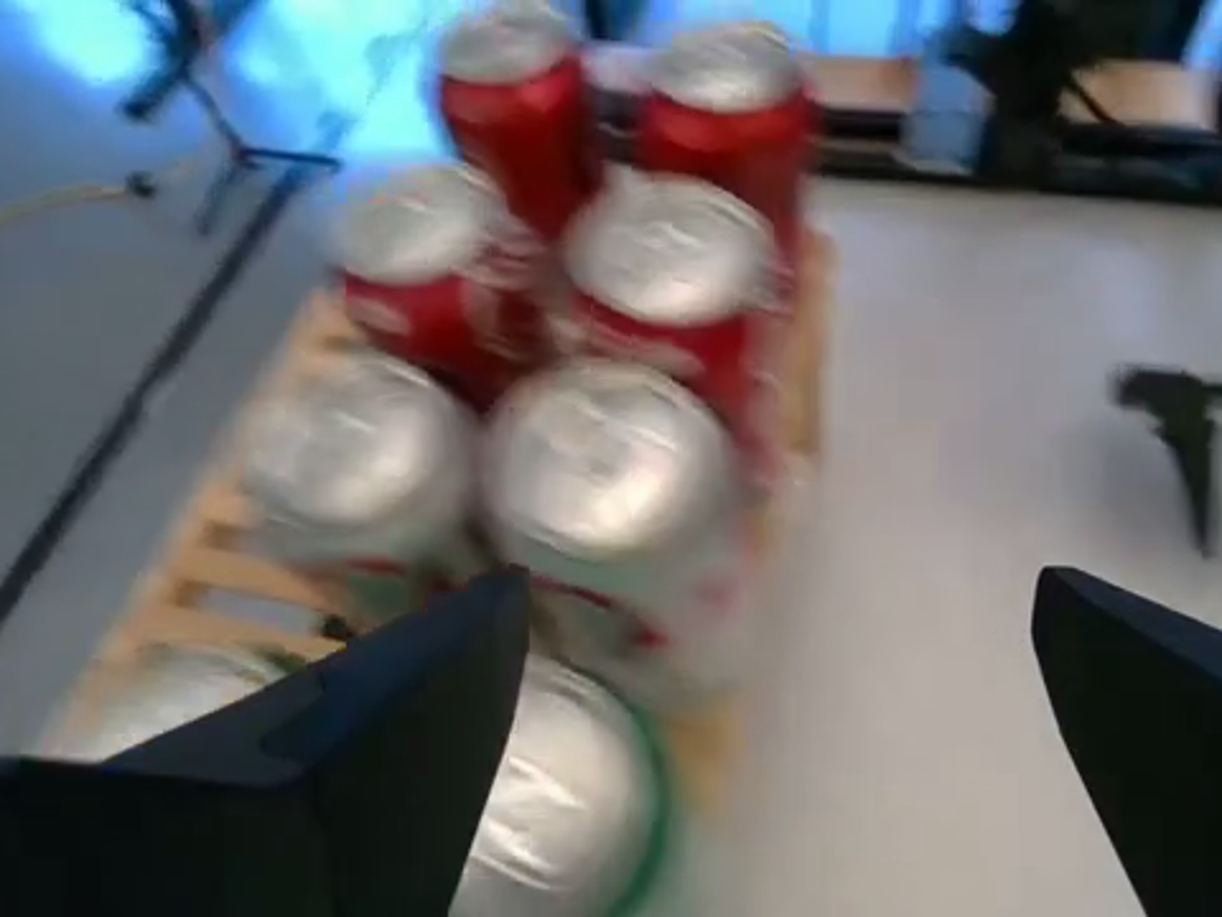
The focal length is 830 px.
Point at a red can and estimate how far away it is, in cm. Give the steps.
Position in the image: (515, 105)
Endpoints: (456, 140), (590, 110)
Size in pixels = sqrt((590 - 456)**2 + (140 - 110)**2) = 137 px
Actual size ~ 5.2 cm
Distance = focal length * actual size / size in pixels = 830 * 5.2 / 137 = 31.5 cm
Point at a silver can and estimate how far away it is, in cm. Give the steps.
Position in the image: (612, 469)
Endpoints: (499, 549), (744, 519)
Size in pixels = sqrt((744 - 499)**2 + (549 - 519)**2) = 247 px
Actual size ~ 6.5 cm
Distance = focal length * actual size / size in pixels = 830 * 6.5 / 247 = 21.8 cm
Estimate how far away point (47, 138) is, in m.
2.35
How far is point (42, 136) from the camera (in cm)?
236.3
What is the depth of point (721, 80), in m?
0.27
